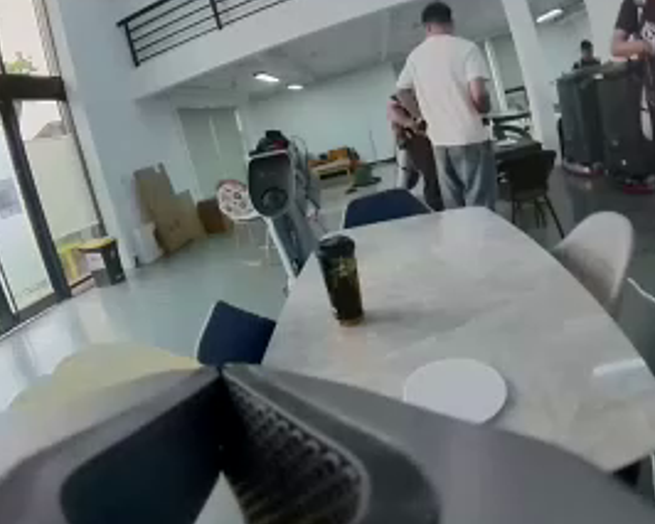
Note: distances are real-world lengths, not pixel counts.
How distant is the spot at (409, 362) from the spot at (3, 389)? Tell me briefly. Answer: Best guess: 9.3 feet.
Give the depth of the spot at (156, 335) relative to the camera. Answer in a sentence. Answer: The depth is 8.4 feet.
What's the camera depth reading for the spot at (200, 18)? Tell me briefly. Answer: Roughly 12.8 feet.
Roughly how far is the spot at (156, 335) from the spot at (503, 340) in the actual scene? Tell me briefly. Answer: Somewhere around 8.1 feet.
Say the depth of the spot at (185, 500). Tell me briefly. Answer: 0.3 feet or so.
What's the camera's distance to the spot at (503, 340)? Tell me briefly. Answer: Estimated at 2.2 feet.
